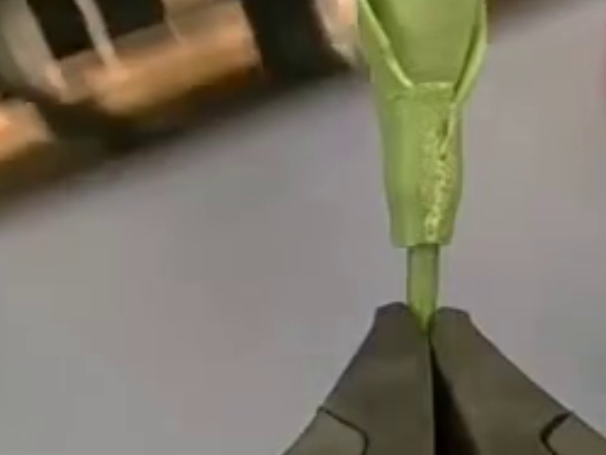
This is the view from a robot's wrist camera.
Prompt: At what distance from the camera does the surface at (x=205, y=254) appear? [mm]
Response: 462 mm

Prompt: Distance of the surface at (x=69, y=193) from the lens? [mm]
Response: 525 mm

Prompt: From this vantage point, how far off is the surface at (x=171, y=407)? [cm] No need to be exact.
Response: 39 cm

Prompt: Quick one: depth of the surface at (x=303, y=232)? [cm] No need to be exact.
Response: 46 cm

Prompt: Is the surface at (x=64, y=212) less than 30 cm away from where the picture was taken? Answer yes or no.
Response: No

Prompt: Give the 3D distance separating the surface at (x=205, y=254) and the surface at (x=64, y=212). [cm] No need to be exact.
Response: 11 cm

